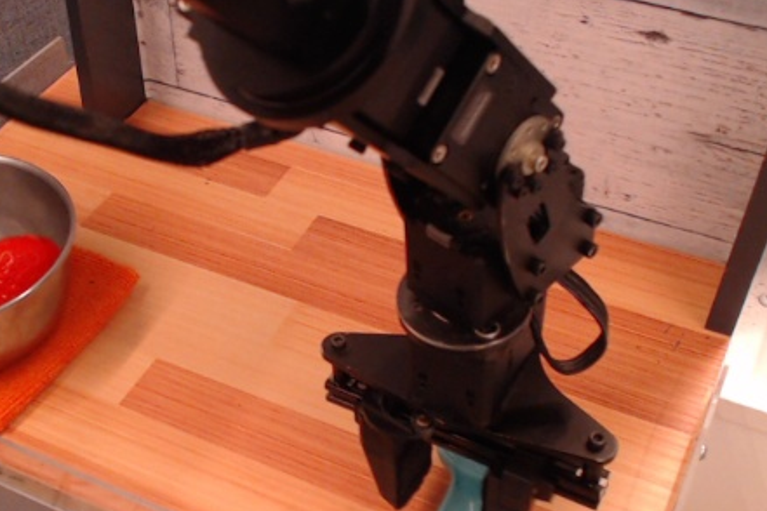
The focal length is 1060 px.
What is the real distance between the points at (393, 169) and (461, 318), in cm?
4.7
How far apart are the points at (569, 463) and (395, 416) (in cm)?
6.0
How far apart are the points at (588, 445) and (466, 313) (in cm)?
6.7
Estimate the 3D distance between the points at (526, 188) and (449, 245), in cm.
3.2
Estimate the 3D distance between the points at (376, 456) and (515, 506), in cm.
5.3
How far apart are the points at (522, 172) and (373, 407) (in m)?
0.132
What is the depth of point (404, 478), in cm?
38.8
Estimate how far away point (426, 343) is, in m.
0.304
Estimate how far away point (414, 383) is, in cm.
33.7
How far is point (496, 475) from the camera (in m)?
0.344
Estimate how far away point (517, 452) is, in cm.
34.3
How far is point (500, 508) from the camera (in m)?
0.355
